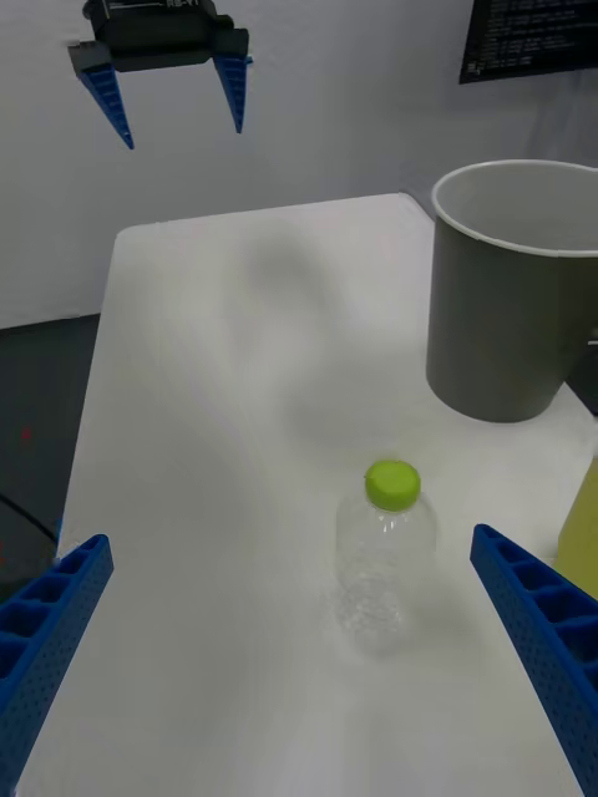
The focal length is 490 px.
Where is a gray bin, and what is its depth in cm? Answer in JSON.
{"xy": [516, 269], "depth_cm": 41.3}
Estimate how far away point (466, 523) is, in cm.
47.9
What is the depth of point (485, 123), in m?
1.801
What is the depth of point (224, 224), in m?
0.958
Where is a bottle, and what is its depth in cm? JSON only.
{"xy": [385, 543], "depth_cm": 28.7}
